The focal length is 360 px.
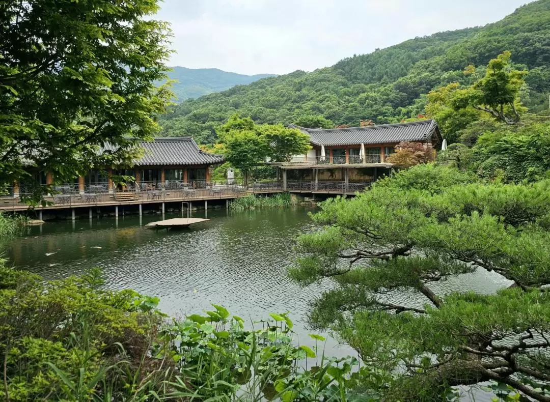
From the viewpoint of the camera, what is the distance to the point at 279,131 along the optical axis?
92.3 ft

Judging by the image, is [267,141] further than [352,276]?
Yes

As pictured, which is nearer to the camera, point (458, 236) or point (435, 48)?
point (458, 236)

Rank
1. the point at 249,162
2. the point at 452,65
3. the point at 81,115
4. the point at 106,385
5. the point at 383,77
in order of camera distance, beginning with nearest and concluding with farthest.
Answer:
the point at 106,385, the point at 81,115, the point at 249,162, the point at 452,65, the point at 383,77

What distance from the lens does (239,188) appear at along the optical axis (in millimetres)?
27281

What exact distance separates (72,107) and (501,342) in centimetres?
699

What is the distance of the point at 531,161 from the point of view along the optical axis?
1480 centimetres

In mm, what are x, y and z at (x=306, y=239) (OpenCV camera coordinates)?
(445, 537, 5016)

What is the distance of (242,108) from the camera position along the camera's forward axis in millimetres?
56969

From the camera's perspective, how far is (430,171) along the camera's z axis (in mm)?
13047

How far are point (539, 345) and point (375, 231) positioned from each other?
206 centimetres

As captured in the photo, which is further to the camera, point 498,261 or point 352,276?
point 352,276

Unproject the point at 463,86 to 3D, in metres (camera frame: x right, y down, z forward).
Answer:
(18.50, -11.24, 35.28)

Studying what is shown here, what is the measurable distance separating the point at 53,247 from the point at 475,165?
1858 cm

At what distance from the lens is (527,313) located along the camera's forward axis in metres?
2.53

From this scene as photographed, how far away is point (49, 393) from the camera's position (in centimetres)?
251

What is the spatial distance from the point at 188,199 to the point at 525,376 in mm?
21324

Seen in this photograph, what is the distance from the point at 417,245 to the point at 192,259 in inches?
343

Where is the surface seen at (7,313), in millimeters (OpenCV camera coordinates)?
(-2132, 895, 2859)

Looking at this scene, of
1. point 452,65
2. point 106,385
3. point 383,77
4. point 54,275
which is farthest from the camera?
point 383,77

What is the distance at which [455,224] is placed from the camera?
3662mm

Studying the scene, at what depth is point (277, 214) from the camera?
71.6 feet

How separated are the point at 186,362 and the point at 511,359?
348 cm
